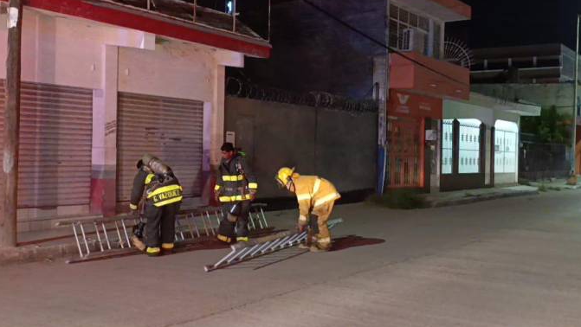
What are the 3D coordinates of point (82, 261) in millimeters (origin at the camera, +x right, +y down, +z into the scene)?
(-3062, 1449, 8830)

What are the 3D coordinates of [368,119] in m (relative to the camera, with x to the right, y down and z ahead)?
(2.57, -1.44, 19.59)

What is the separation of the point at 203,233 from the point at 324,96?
7.17m

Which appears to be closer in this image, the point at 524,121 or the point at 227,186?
the point at 227,186

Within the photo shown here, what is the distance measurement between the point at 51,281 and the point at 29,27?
512 centimetres

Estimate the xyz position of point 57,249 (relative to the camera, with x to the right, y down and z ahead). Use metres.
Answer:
(-3.59, 1.33, 9.24)

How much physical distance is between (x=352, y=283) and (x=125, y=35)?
22.9ft

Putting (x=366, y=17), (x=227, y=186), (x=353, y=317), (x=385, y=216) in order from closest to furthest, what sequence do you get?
(x=353, y=317) → (x=227, y=186) → (x=385, y=216) → (x=366, y=17)

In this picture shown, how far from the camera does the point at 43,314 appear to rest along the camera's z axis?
19.6ft

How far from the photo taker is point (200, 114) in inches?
544

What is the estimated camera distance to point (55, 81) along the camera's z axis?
10921 mm

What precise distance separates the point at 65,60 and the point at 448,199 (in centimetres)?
1368

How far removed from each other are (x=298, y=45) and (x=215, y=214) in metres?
11.1

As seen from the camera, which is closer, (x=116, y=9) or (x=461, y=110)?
(x=116, y=9)

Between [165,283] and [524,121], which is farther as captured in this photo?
[524,121]

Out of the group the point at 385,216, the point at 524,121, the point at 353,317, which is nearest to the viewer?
the point at 353,317

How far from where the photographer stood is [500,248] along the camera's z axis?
1037 centimetres

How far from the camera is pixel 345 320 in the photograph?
5843mm

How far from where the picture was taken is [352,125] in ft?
61.5

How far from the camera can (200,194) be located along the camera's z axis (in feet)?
45.6

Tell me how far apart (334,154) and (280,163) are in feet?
8.43

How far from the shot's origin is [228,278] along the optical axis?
306 inches

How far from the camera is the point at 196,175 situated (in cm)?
1381
